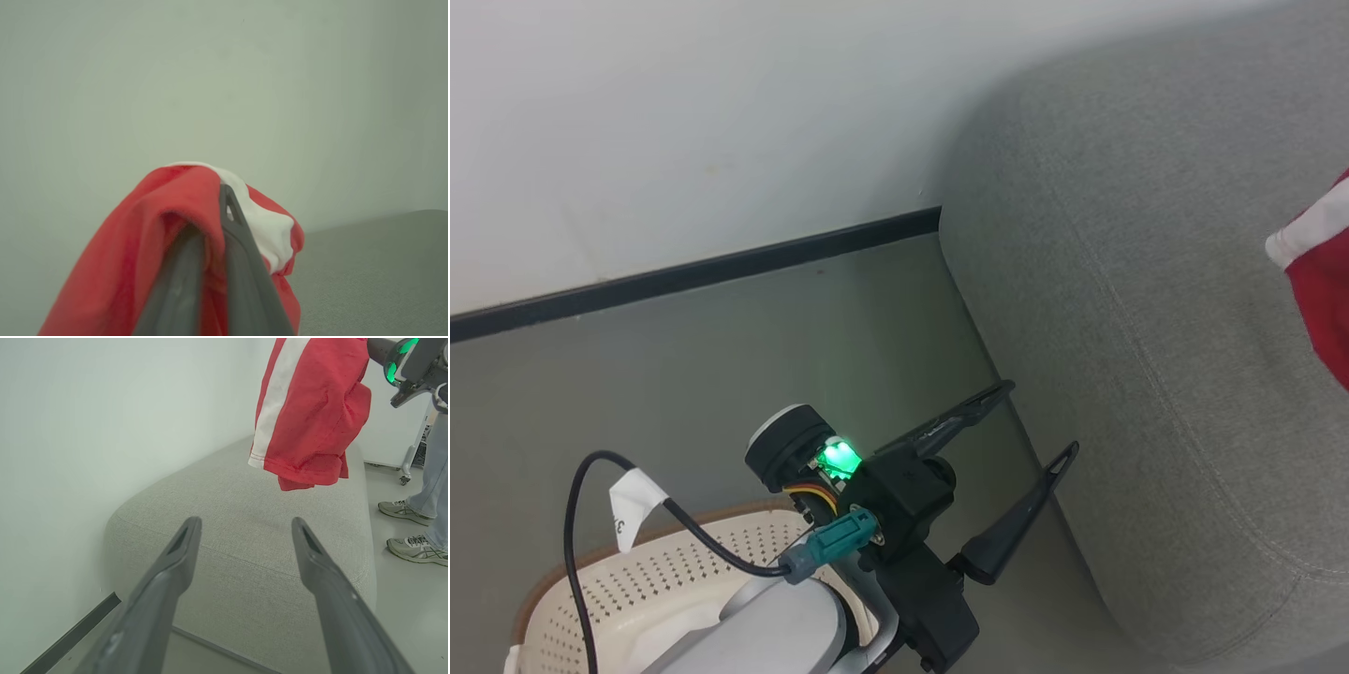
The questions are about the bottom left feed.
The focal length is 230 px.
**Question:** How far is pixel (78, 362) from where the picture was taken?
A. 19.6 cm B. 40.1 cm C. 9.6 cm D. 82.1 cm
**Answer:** B

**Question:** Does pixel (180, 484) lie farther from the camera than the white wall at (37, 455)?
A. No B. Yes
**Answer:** B

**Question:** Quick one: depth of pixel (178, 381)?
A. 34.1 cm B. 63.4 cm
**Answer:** B

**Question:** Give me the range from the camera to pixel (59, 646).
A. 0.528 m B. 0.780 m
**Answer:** A

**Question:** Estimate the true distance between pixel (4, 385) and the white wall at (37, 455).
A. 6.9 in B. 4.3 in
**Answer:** B

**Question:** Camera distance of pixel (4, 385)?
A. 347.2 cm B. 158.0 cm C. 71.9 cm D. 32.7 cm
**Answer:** D

